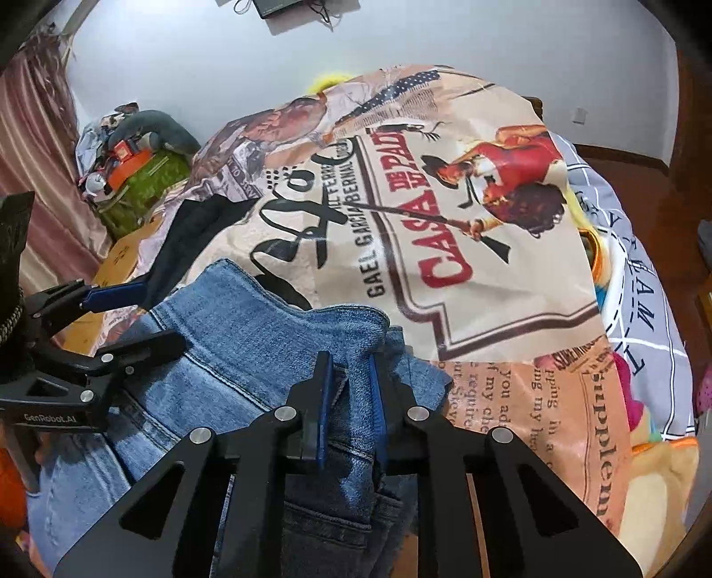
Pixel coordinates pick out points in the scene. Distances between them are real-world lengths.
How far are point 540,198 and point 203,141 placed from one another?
5.599ft

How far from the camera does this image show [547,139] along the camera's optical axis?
0.707 ft

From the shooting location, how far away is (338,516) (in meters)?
0.07

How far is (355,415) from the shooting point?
98 mm

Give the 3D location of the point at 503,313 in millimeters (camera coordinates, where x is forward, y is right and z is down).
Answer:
(168, 107, 12)

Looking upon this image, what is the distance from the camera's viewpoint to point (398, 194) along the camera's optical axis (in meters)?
0.23

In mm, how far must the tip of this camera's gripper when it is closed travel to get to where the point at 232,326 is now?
67

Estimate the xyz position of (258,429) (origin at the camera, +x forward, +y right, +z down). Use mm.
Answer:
(69, -26, 38)

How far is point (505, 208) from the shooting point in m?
0.23

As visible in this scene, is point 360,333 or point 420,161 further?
point 420,161

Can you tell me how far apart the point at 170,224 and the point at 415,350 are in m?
0.56

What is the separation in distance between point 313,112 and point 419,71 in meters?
0.23

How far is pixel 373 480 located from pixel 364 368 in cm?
4.7

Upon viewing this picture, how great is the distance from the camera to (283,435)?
2.75 inches

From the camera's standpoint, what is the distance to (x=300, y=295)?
0.677 feet

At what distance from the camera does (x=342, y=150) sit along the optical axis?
26.3 centimetres

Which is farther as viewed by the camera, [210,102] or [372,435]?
[210,102]

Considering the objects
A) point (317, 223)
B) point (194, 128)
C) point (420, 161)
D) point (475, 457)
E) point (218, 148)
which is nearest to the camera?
point (475, 457)

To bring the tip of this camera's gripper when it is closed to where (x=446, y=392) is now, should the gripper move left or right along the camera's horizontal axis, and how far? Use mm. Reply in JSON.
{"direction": "right", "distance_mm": 56}

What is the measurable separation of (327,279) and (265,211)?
0.10 metres

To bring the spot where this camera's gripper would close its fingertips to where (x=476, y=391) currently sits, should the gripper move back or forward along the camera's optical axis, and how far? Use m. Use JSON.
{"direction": "forward", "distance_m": 0.024}

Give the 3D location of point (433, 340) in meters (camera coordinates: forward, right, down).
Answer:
(0.181, 0.058, 0.031)

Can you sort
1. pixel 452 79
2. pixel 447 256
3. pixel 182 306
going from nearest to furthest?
pixel 182 306, pixel 447 256, pixel 452 79

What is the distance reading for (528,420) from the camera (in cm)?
12.6

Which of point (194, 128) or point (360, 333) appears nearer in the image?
point (360, 333)

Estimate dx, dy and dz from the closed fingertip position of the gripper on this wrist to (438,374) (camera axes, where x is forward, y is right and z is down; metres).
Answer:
(0.017, 0.050, 0.009)

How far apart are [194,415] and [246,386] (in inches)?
1.18
